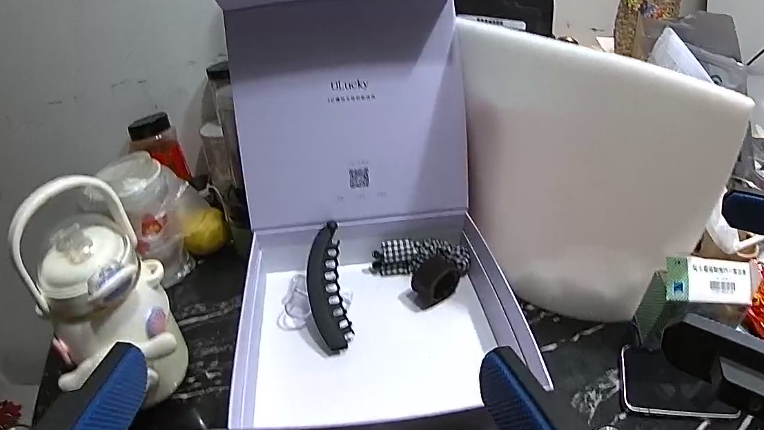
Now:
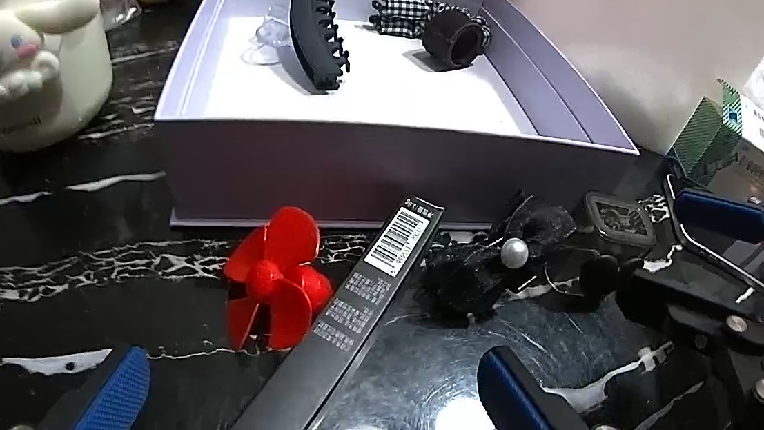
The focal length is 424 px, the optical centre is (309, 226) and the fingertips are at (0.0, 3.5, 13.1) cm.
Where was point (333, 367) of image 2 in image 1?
out of view
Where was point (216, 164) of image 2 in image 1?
out of view
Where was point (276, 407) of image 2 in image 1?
out of view
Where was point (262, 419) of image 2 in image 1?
out of view
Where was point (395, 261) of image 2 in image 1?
out of view
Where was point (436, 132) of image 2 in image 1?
[400, 421]
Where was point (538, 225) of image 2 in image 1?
out of view
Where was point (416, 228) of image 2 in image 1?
out of view
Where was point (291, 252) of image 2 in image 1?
out of view
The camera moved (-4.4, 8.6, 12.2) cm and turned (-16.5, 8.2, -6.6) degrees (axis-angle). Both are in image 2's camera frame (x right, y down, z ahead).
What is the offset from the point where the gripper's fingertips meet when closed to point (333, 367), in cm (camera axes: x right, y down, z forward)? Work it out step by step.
Same point in image 1: out of view, so can't triangulate
Estimated depth ≈ 12.5 cm
Right of the camera ≈ 0.8 cm
Down from the camera ≈ 4.3 cm
From the fingertips = (right, down, depth) - fingertips = (0.8, 4.3, 12.5) - (0.0, 3.5, 13.1) = (0.8, 0.8, -0.6) cm
Between the fingers? yes
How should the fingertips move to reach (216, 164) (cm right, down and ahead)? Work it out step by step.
Same point in image 1: out of view, so can't triangulate
Estimated depth ≈ 16.1 cm
Right of the camera = (x - centre x) · depth / focal length = (216 - 309) · 16.1 / 424 = -3.5 cm
Down from the camera = (y - centre y) · depth / focal length = (164 - 226) · 16.1 / 424 = -2.4 cm
From the fingertips = (right, down, depth) - fingertips = (-3.5, -2.4, 16.1) - (0.0, 3.5, 13.1) = (-3.5, -5.9, 3.0) cm
Between the fingers? no
